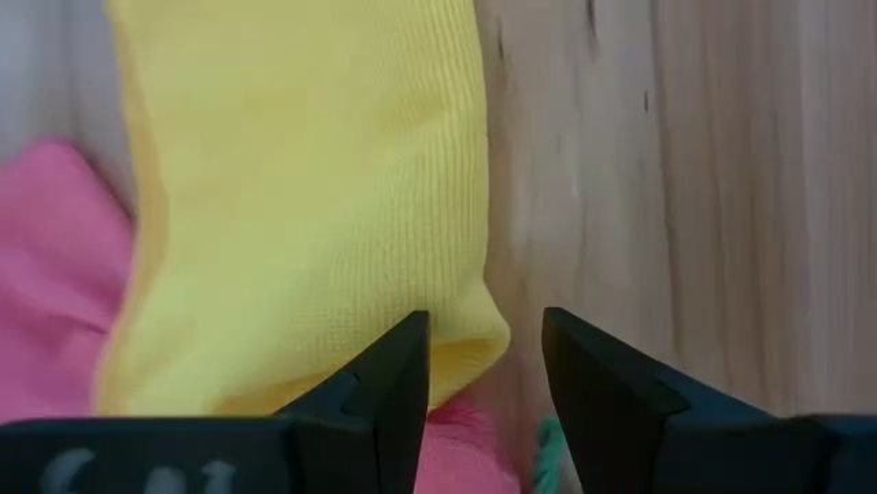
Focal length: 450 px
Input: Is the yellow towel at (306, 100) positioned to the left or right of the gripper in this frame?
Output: Left.
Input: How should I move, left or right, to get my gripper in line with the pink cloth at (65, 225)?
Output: Left.
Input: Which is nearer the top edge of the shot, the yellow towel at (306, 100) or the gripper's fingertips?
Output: The yellow towel at (306, 100).
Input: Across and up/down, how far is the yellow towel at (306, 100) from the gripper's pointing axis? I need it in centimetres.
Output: Left by 5.5 centimetres and up by 5.2 centimetres.
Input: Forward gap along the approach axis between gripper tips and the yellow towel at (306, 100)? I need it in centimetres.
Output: 5.6 centimetres.
